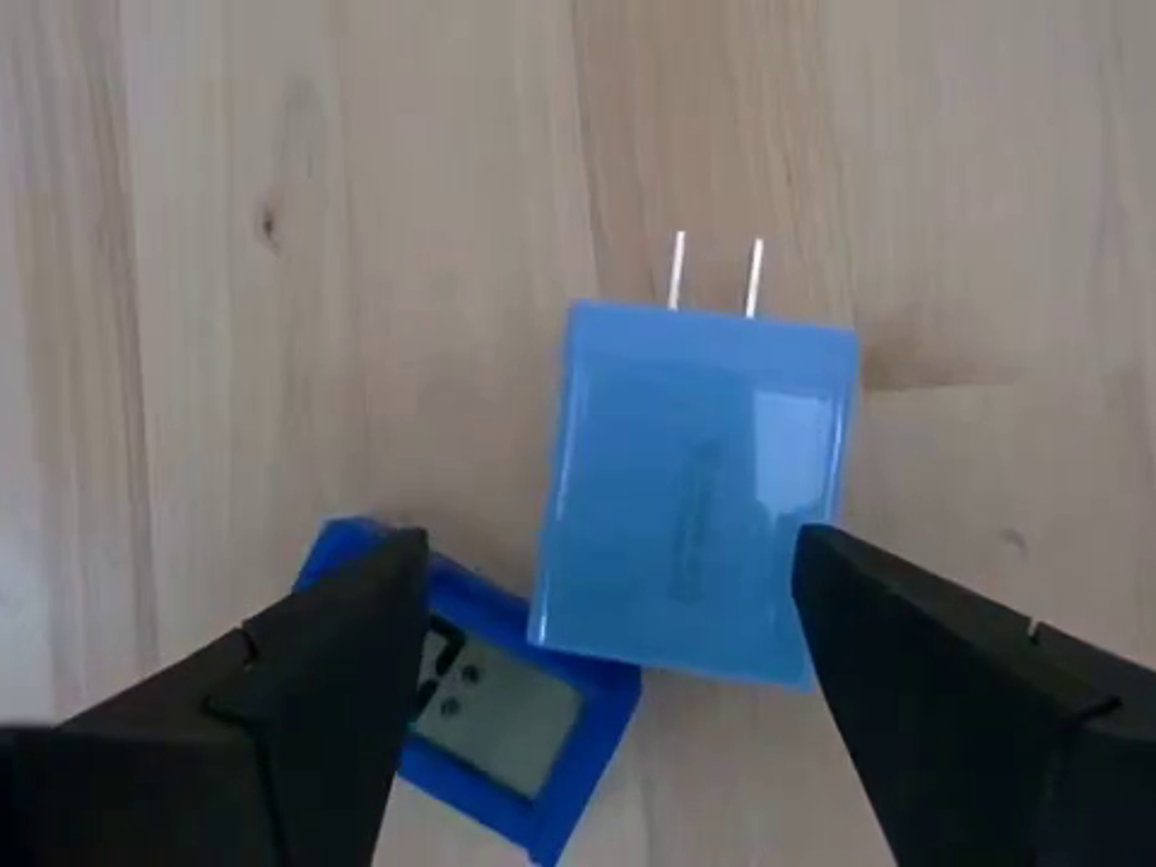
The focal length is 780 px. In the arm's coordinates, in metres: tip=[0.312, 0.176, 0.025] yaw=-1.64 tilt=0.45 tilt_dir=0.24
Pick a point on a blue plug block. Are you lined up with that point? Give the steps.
Blue plug block: pixel (697, 490)
Going straight down, the gripper lands at: (628, 554)
Error right in the image ≈ 0.010 m
Error up in the image ≈ 0.010 m
Image right, in the arm's axes = (cos(yaw), sin(yaw)) = (cos(-1.64), sin(-1.64)) = (-0.069, -0.998)
Image up, in the arm's axes = (-sin(yaw), cos(yaw)) = (0.998, -0.069)
Move = error right × image right + error up × image up = 0.010 × (-0.069, -0.998) + 0.010 × (0.998, -0.069) = (0.009, -0.011) m
Target = tip + move = (0.312, 0.176) + (0.009, -0.011) = (0.321, 0.165) m
Length of the move = √(0.009² + (-0.011)²) = 0.014 m
Lined up (within 0.02 m)? 0.014 < 0.02, so yes
